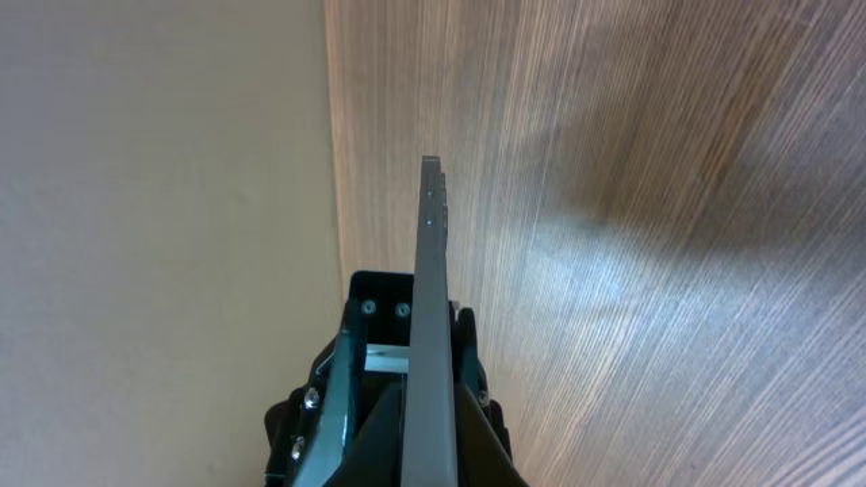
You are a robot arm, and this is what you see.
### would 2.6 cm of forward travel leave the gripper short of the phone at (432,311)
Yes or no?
No.

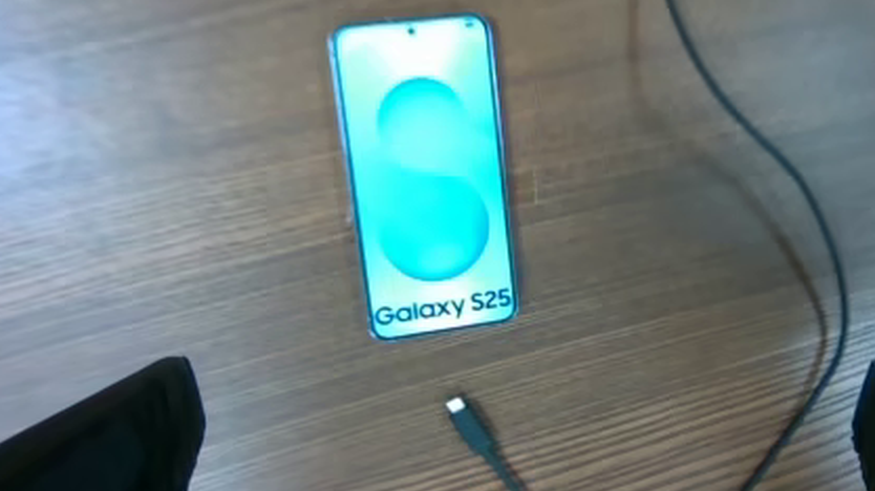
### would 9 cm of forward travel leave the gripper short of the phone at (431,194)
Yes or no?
Yes.

